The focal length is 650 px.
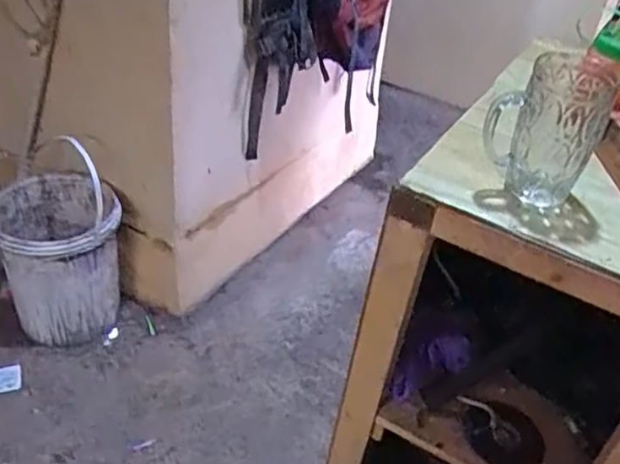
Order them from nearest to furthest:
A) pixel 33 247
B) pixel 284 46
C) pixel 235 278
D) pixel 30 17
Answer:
pixel 30 17 < pixel 33 247 < pixel 284 46 < pixel 235 278

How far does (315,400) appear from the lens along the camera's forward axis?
158.3 centimetres

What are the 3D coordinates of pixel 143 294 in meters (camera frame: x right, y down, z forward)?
(-0.433, 0.161, 1.696)

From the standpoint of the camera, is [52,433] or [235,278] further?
[235,278]

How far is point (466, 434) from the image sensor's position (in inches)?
30.72

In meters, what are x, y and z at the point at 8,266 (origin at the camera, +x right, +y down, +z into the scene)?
(-0.668, 0.075, 1.447)

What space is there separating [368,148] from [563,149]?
1.810 metres

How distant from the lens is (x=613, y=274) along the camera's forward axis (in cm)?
56.0

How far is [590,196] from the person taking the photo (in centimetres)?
63.4

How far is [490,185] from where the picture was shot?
64.2 cm

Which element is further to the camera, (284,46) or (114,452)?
(284,46)

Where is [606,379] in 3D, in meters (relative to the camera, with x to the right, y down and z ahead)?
(0.373, 0.185, 0.809)

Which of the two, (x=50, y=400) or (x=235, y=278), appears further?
(x=235, y=278)

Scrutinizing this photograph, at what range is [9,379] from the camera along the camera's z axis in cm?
146.1

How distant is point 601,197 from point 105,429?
120.2 centimetres

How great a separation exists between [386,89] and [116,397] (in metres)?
1.678

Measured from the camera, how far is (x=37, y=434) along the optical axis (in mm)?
1408

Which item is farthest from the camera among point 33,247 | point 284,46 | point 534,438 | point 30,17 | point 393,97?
point 393,97

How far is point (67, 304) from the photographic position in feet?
4.876

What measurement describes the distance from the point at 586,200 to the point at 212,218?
127.0 centimetres

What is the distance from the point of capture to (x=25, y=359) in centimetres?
153.5

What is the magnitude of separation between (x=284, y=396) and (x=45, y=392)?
546 mm

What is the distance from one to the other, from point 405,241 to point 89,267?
0.987 m
